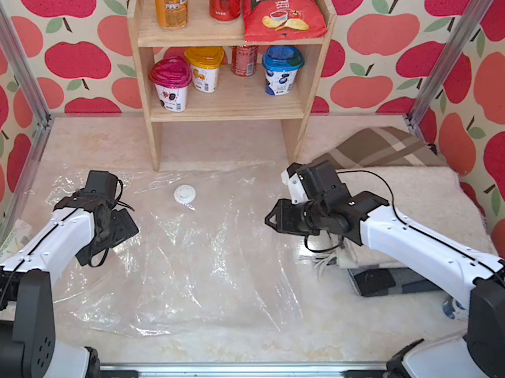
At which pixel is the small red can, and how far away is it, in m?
(244, 59), 0.980 m
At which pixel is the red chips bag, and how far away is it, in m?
(269, 14), 0.762 m
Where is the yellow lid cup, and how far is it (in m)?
(205, 63), 0.924 m
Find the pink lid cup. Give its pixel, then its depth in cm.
(170, 76), 87.6 cm
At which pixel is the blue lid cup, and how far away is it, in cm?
(282, 64), 91.4 cm
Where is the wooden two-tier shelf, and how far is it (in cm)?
(237, 101), 98.2 cm
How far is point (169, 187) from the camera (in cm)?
102.3
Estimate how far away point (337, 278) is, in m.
0.898
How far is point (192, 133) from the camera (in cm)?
119.2
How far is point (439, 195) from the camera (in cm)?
90.8
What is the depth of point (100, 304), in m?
0.848
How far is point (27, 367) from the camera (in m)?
0.431
